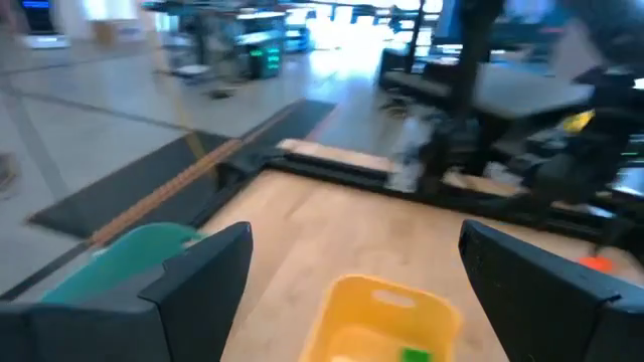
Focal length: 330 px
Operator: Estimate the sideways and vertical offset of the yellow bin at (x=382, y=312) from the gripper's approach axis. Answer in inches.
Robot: Move 2.3 in to the right and 8.6 in down.
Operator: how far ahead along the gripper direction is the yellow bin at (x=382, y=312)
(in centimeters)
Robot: 21.4 cm.
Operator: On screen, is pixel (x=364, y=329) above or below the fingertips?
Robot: Pixel (x=364, y=329) appears below the fingertips in the photo.
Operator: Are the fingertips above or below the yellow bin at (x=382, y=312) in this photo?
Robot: In the photo, the fingertips are above the yellow bin at (x=382, y=312).
